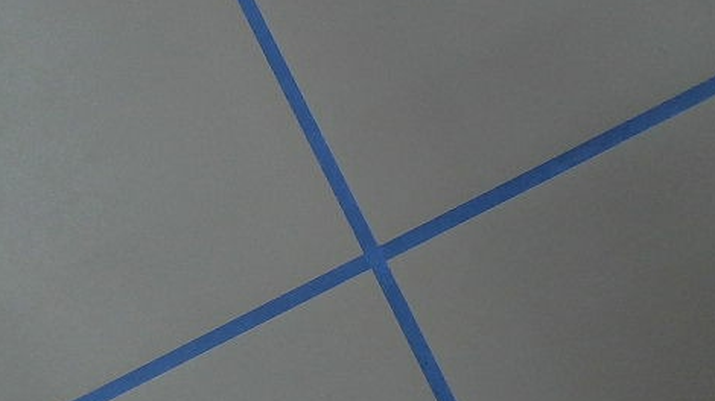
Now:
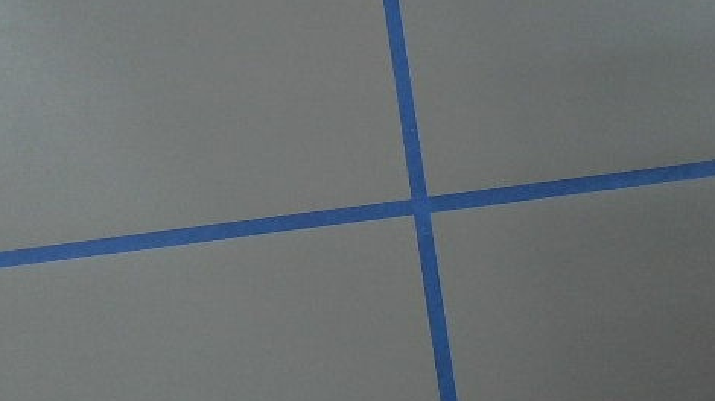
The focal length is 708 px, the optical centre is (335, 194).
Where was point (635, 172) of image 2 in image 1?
[572, 150]
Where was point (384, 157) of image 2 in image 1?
[324, 222]
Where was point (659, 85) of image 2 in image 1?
[567, 54]
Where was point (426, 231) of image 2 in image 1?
[389, 281]
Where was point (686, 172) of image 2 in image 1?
[624, 132]
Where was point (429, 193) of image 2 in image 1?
[379, 242]
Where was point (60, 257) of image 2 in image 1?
out of view
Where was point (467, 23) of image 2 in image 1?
[358, 62]
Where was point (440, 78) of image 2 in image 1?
[350, 126]
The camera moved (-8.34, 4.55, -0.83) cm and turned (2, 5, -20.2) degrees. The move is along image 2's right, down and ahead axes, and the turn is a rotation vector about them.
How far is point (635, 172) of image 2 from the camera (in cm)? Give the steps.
In image 1: (572, 150)
Lens distortion: small
Without the rotation = (572, 150) rotated by (-2, -5, 20.2) degrees = (503, 247)
Shift in x = 503 - 635 = -132 px
Pixels from centre = 503 - 335 = 168 px
Depth = (focal length · move right - pixels from centre · move ahead) / shift = (708 · (-8.34) - 168 · (-0.83)) / (-132) = (-5904.72 - (-139.44)) / (-132) = -5765.28 / (-132) = 43.7 cm
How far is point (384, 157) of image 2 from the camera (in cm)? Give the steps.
In image 1: (324, 222)
Lens distortion: small
Without the rotation = (324, 222) rotated by (-2, -5, 20.2) degrees = (250, 230)
Shift in x = 250 - 384 = -134 px
Pixels from centre = 250 - 335 = -85 px
Depth = (focal length · move right - pixels from centre · move ahead) / shift = (708 · (-8.34) - (-85) · (-0.83)) / (-134) = (-5904.72 - 70.55) / (-134) = -5975.27 / (-134) = 44.6 cm
